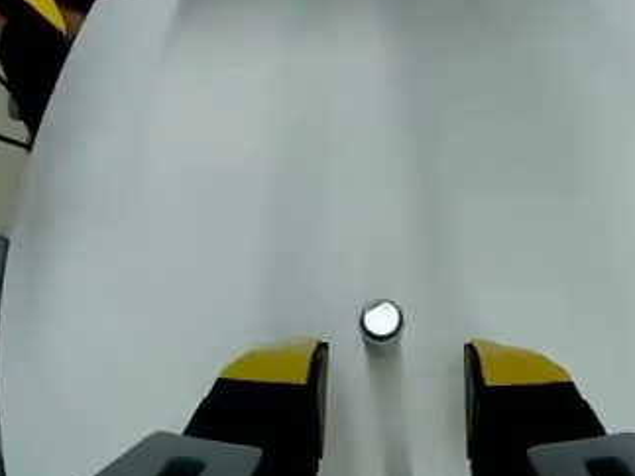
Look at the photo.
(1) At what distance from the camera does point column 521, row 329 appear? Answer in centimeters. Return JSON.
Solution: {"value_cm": 17.8}
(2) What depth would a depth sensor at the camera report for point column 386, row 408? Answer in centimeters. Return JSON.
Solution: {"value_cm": 17.6}
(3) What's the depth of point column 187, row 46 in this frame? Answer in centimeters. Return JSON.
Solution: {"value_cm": 27.2}
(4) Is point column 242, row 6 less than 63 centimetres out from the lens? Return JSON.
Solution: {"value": true}
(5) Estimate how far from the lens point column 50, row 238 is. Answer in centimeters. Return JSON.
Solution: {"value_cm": 22.9}
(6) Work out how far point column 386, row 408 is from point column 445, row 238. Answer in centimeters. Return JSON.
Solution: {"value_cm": 8.7}
